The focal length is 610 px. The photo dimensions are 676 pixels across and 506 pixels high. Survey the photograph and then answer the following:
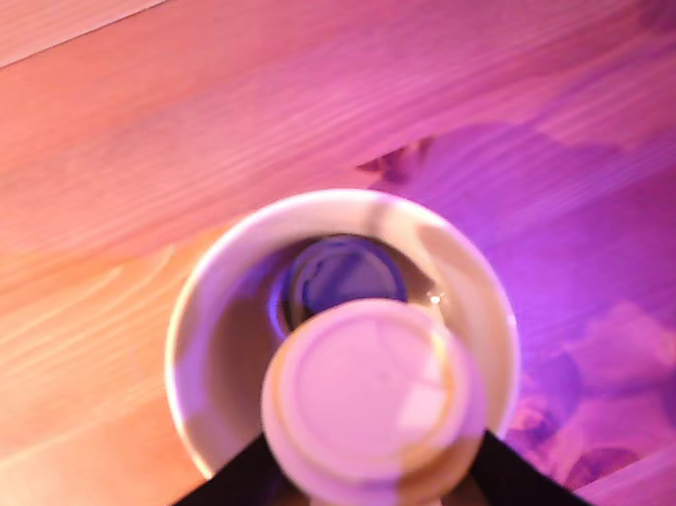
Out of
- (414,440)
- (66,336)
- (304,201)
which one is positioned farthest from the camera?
(66,336)

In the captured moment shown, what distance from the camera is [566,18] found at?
0.775 ft

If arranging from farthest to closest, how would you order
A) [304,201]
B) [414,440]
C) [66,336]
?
1. [66,336]
2. [304,201]
3. [414,440]

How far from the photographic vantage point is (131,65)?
0.754 feet

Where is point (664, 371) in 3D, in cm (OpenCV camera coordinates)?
(12.1, 4.4, 22.3)

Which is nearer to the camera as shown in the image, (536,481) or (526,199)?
(536,481)

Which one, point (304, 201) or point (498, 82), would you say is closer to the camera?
point (304, 201)

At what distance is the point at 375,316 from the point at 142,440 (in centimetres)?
15.5

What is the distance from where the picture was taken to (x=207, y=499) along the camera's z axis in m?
0.086

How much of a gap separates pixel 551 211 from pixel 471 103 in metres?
0.050

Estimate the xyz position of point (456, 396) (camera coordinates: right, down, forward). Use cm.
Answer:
(1.7, 2.1, 8.8)

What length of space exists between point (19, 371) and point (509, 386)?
0.558 ft

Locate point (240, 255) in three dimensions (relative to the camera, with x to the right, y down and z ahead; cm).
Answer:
(-2.6, 0.1, 16.2)

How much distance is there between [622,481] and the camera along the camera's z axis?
21.8 centimetres

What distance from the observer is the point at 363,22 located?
0.234 m

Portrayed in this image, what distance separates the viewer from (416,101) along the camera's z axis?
231mm

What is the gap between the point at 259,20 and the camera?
0.764 feet

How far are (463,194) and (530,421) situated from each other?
0.087 metres

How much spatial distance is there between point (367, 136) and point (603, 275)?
4.02 inches

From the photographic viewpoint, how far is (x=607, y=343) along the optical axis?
22.3cm

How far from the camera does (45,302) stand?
8.64 inches

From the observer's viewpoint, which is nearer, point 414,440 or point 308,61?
point 414,440

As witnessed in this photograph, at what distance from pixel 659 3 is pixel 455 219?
4.55 inches
